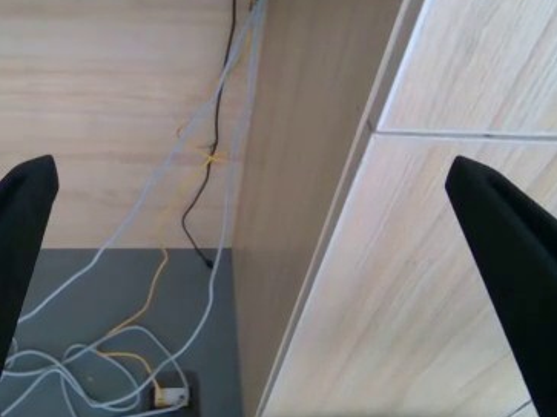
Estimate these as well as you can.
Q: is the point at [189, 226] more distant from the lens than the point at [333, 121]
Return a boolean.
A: True
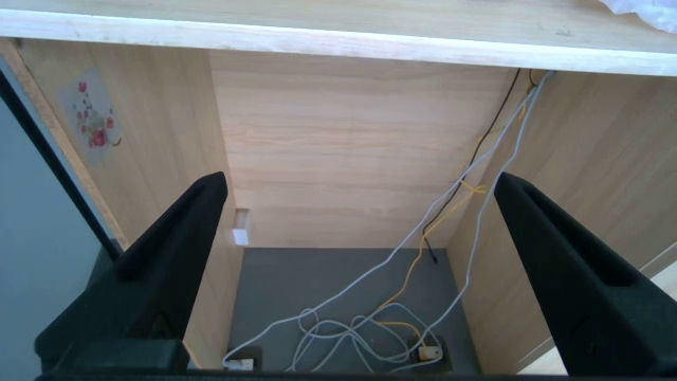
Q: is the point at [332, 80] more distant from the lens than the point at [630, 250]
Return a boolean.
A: True
